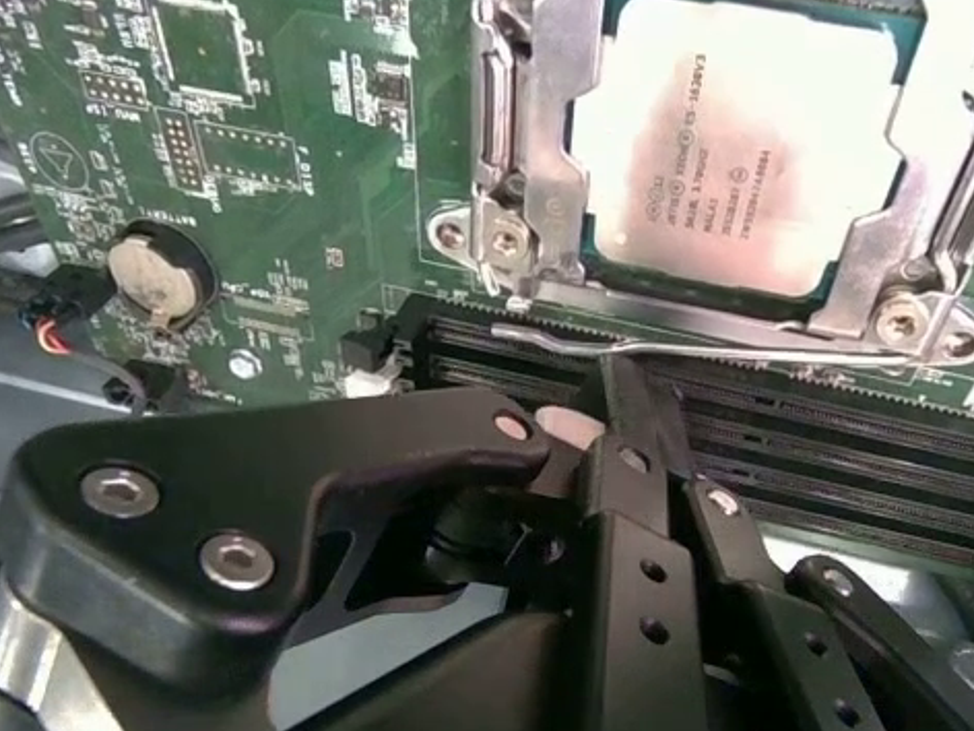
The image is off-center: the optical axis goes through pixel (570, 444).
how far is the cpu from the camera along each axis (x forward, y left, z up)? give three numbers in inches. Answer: (4.8, -1.1, 1.8)
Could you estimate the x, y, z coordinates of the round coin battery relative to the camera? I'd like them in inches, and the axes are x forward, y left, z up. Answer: (6.9, 3.5, 1.4)
